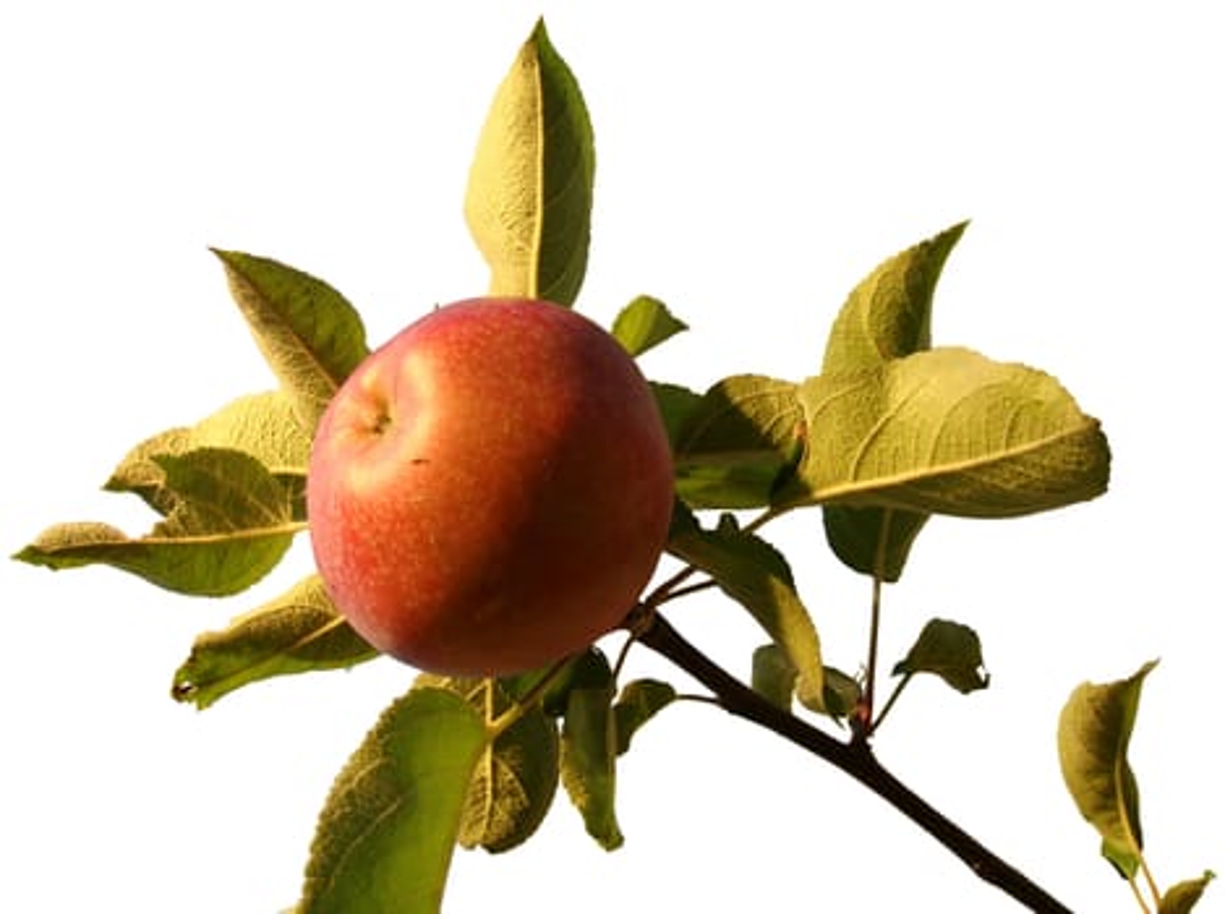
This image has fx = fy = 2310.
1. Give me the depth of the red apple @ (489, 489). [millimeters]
434 mm
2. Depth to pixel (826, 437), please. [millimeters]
473 mm
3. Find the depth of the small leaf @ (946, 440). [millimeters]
464 mm
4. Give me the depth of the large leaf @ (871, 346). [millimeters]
496 mm
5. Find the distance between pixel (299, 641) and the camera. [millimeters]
492 mm
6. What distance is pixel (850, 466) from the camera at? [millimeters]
474 mm
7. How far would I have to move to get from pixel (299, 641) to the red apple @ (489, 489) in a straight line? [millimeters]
79 mm
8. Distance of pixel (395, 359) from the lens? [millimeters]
453 mm
